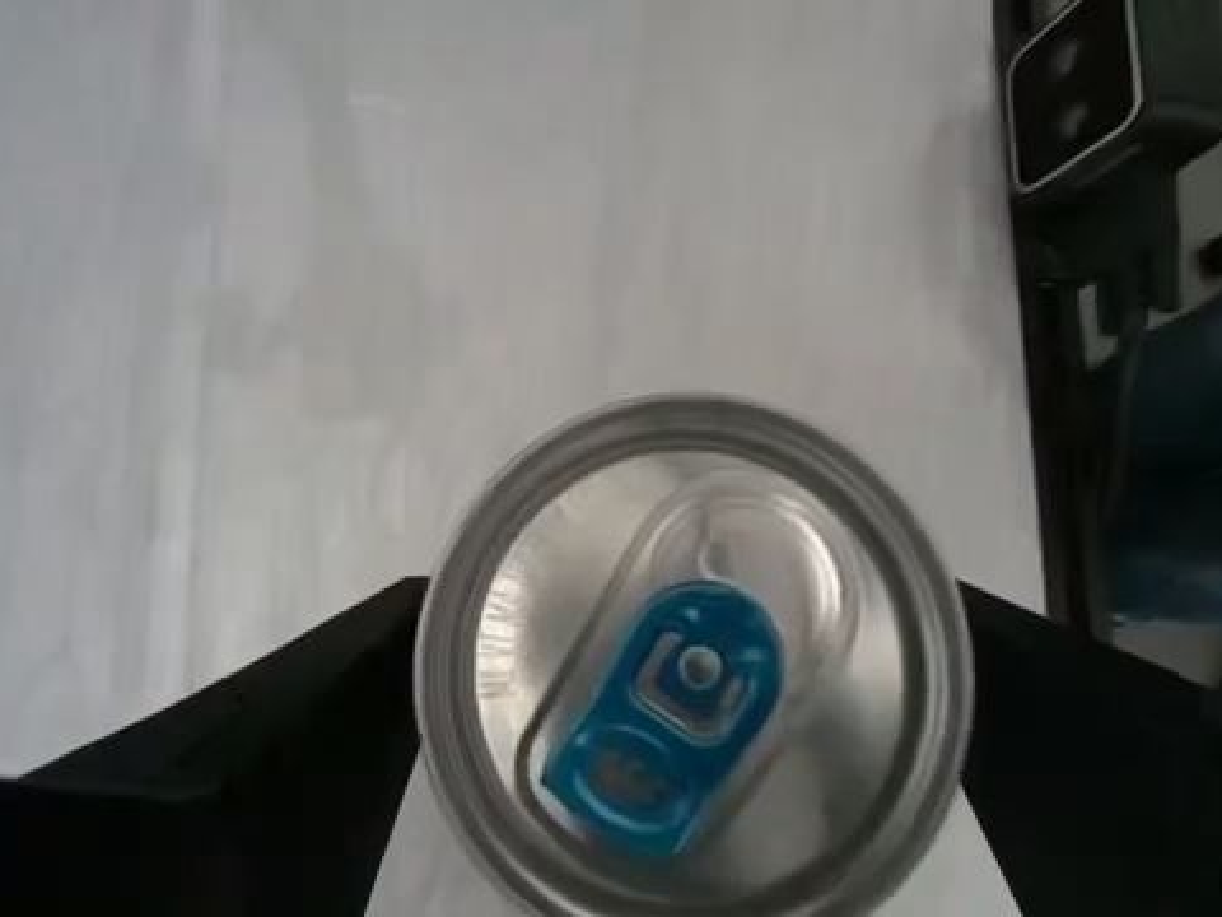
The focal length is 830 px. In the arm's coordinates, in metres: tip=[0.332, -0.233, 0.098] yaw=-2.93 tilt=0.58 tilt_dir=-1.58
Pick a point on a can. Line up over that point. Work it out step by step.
Can: pixel (693, 691)
Where the gripper would land: (671, 609)
Gap right in the picture: about -0.006 m, ignoring height (the point only appears right of the landing spot because of the viewpoint)
Gap up in the picture: about -0.009 m
Picture right, in the arm's axes = (cos(yaw), sin(yaw)) = (cos(-2.93), sin(-2.93)) = (-0.978, -0.210)
Picture up, in the arm's axes = (-sin(yaw), cos(yaw)) = (0.210, -0.978)
Move = gap right * picture right + gap up * picture up = -0.006 * (-0.978, -0.210) + (-0.009) * (0.210, -0.978) = (0.004, 0.010) m
Goal = tip + move = (0.332, -0.233) + (0.004, 0.010) = (0.336, -0.223) m
Length of the move = sqrt(0.004^2 + 0.010^2) = 0.011 m
Lined up already (within 0.02 m)? 0.011 < 0.02, so yes
